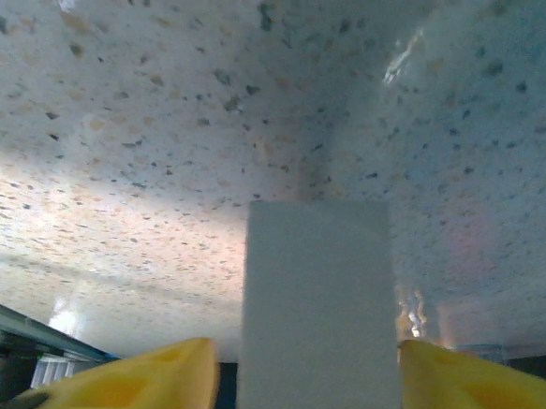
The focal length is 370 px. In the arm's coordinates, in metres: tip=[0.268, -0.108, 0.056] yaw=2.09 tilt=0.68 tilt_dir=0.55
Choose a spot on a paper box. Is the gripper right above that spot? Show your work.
Paper box: pixel (317, 318)
Where the gripper would land: (300, 192)
Gap right in the image ~ 0.003 m
Gap up in the image ~ 0.014 m (measured parallel to the ground, though from here the point appears below the landing spot)
Image right, in the arm's axes = (cos(yaw), sin(yaw)) = (cos(2.09), sin(2.09)) = (-0.496, 0.868)
Image up, in the arm's axes = (-sin(yaw), cos(yaw)) = (-0.868, -0.496)
Move = gap right * image right + gap up * image up = 0.003 * (-0.496, 0.868) + 0.014 * (-0.868, -0.496) = (-0.014, -0.004) m
New position = tip + move = (0.268, -0.108) + (-0.014, -0.004) = (0.254, -0.112) m
Length of the move = sqrt((-0.014)**2 + (-0.004)**2) = 0.015 m
Lined up (within 0.02 m)? 0.015 < 0.02, so yes
